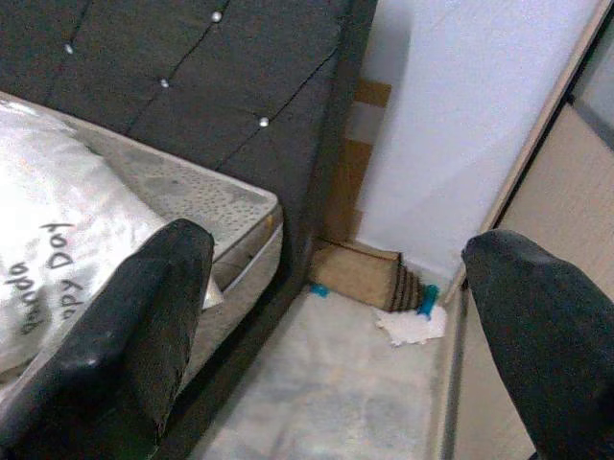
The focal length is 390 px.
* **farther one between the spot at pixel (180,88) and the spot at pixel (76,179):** the spot at pixel (180,88)
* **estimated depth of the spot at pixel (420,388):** 102.3 cm
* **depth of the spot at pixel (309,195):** 94.0 cm
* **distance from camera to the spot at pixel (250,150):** 92.0 cm
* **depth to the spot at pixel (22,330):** 42.9 cm
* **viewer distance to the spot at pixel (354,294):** 124.7 cm
